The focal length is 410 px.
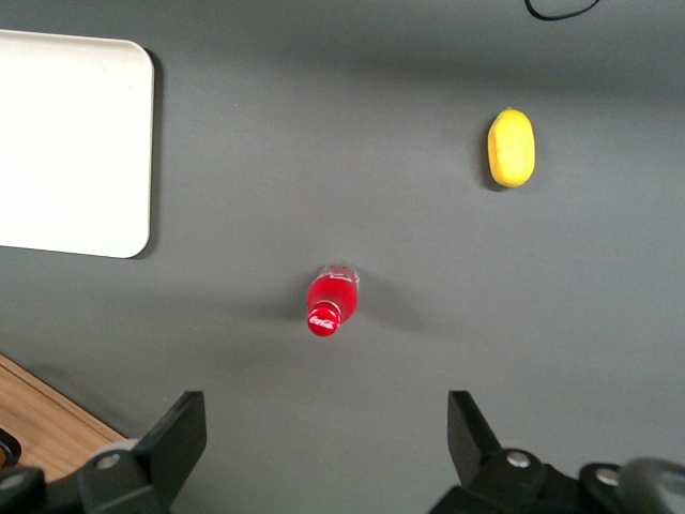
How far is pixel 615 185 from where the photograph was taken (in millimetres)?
500

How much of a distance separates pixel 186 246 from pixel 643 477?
20.41 inches

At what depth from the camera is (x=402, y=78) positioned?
1.615ft

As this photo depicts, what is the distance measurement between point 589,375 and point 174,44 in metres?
0.67

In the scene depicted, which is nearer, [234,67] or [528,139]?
[528,139]

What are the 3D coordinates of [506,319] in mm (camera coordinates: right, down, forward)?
(203, 79, 525)

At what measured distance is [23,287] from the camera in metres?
0.54

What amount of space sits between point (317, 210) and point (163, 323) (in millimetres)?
253

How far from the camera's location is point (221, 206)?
519mm

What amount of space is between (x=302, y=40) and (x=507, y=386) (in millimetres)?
505

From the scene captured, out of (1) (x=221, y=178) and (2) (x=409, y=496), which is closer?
(1) (x=221, y=178)

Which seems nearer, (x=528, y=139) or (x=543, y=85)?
(x=528, y=139)

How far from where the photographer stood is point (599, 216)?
505mm

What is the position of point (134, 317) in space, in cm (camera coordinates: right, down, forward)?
(-28.1, 7.9, 54.1)

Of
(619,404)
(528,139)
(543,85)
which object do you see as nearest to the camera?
(528,139)

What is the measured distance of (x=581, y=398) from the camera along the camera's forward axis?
21.06 inches

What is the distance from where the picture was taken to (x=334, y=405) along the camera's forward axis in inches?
21.54

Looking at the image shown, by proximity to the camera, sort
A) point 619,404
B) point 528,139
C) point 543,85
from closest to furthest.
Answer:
1. point 528,139
2. point 543,85
3. point 619,404

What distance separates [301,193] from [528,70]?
1.012 ft

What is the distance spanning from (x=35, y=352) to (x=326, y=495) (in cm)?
44.1

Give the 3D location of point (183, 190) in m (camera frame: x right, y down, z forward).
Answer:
(-0.206, -0.085, 0.518)

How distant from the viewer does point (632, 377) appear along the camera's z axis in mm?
529

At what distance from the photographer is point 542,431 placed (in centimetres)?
54.2
